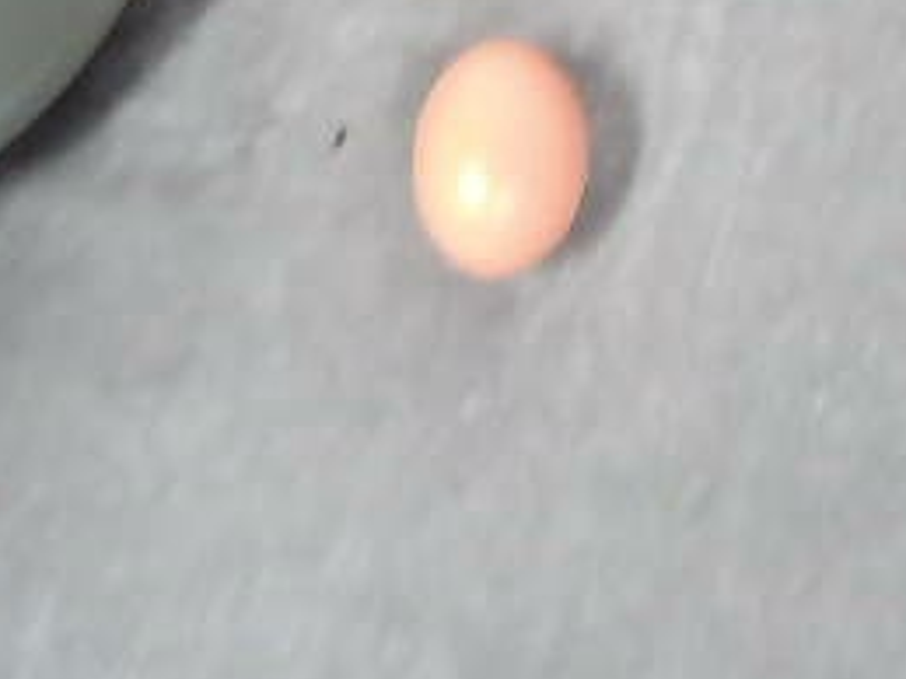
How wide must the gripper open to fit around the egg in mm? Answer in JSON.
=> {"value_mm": 42}
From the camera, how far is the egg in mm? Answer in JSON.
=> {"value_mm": 372}
